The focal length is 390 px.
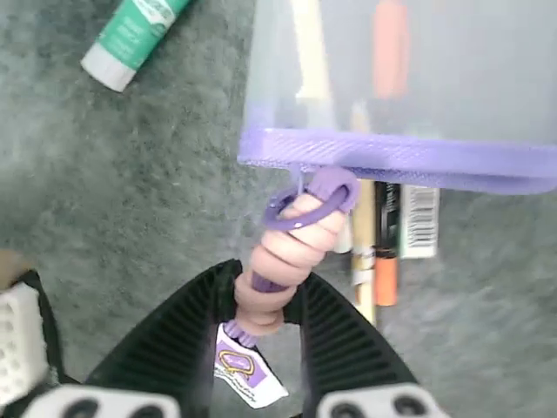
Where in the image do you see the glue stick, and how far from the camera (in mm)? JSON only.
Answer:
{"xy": [130, 38], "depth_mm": 170}

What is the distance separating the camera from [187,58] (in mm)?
187

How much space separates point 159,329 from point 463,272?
162mm

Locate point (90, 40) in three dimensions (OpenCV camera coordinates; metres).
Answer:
(-0.093, -0.080, 0.186)

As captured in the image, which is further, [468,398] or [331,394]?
[468,398]

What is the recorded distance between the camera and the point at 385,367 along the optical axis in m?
0.09

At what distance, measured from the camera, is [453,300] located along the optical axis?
0.674 feet

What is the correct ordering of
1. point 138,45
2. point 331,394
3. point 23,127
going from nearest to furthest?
1. point 331,394
2. point 138,45
3. point 23,127

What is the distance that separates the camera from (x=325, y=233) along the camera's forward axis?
10.6cm

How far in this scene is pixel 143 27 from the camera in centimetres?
17.0

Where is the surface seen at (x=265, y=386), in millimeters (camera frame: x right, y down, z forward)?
(-12, 98, 217)

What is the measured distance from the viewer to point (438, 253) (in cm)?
20.1

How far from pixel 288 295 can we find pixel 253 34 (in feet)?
0.41

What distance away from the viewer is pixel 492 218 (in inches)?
7.74

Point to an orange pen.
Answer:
(391, 48)

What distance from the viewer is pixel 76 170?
0.20 metres

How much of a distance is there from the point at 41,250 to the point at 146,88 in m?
0.10

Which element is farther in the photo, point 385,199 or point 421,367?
point 421,367

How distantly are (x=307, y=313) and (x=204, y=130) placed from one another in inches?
4.69

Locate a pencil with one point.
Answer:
(310, 53)
